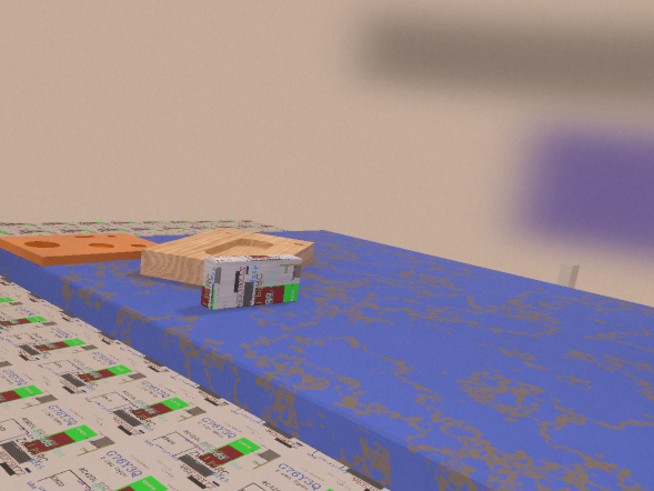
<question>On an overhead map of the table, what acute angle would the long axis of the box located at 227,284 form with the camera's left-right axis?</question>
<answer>~44°</answer>
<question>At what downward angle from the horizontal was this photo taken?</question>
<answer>~9°</answer>
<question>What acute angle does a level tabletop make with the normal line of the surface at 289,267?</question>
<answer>~0°</answer>
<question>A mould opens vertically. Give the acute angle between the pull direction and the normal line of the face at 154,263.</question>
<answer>~90°</answer>
